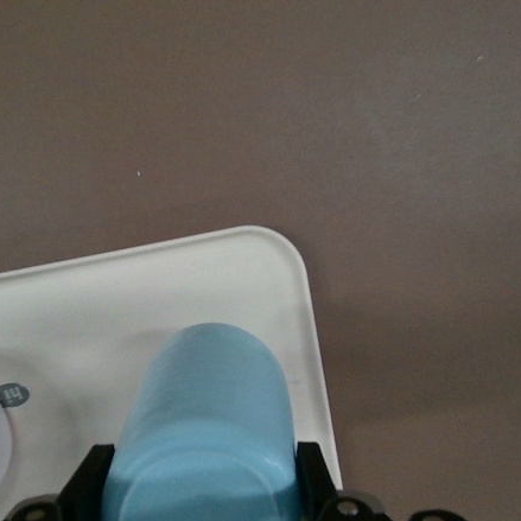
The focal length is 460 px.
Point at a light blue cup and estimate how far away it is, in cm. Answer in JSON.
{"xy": [201, 495], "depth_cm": 12.0}
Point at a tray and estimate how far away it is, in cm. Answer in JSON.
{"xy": [71, 331], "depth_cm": 28.6}
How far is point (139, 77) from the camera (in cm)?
26.6
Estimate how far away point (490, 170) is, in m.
0.272
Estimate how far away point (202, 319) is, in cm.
28.4
